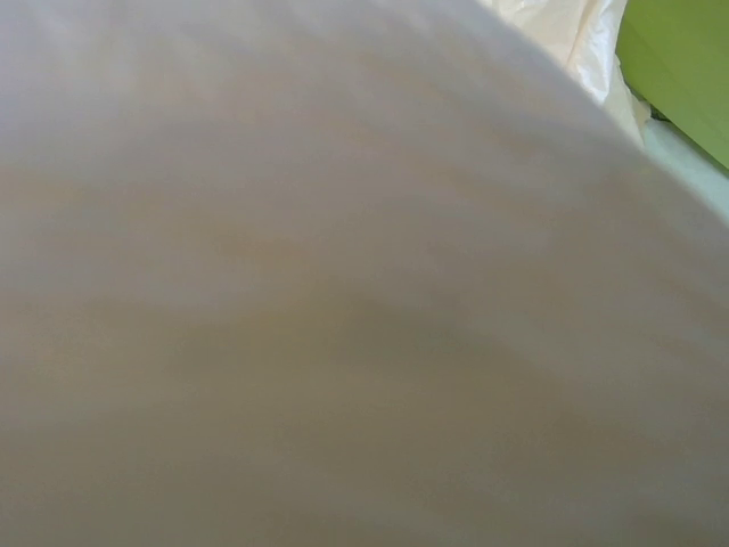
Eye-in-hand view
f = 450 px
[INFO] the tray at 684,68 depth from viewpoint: 5.9 in.
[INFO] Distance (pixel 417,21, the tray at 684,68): 4.2 in.
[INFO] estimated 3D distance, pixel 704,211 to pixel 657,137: 1.4 in.
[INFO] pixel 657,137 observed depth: 7.3 in.
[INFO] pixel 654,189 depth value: 7.2 in.
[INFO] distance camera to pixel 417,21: 7.8 in.
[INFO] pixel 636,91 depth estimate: 7.1 in.
